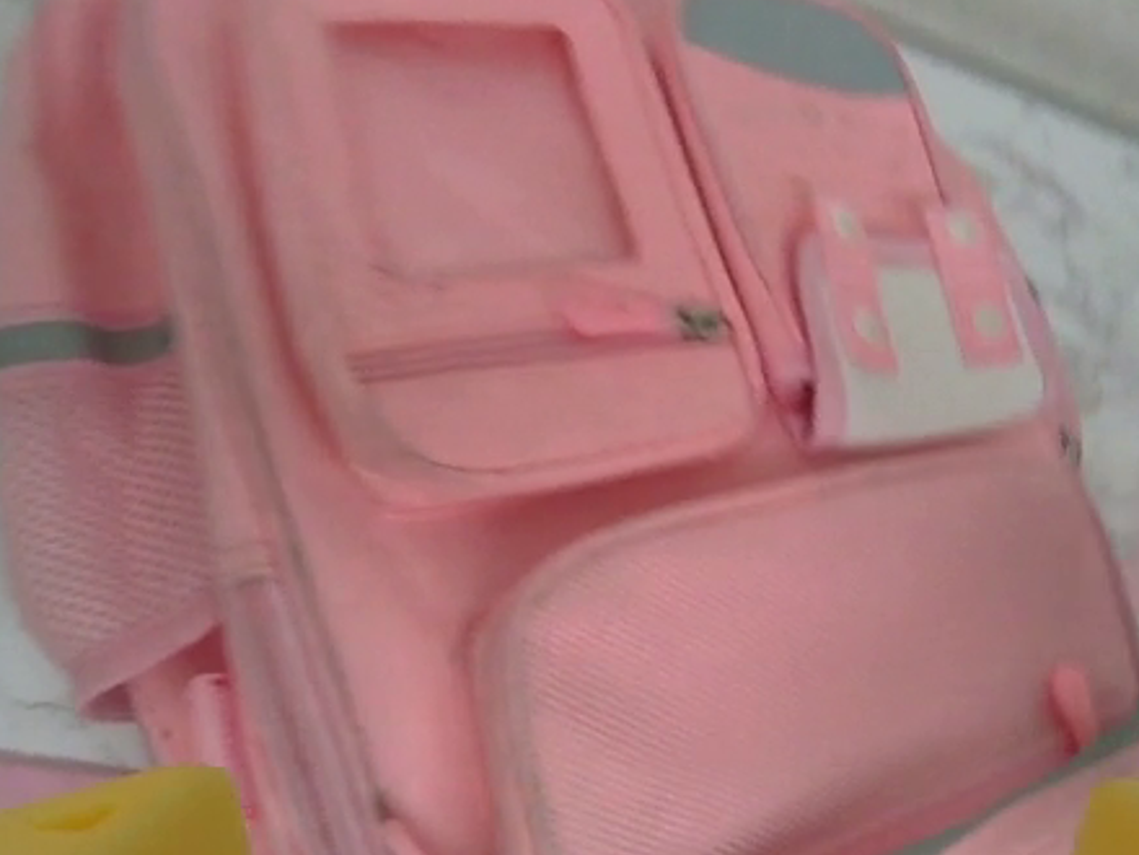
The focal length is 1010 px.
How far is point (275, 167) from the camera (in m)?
0.236
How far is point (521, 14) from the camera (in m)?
0.278
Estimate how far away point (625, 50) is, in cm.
29.1
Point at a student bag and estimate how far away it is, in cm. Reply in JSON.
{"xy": [604, 493], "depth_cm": 24.7}
